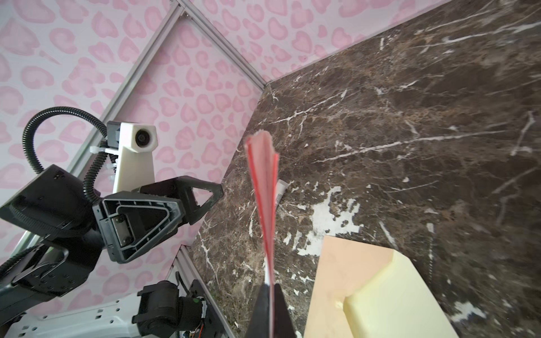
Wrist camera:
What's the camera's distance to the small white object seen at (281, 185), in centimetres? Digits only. 44.4
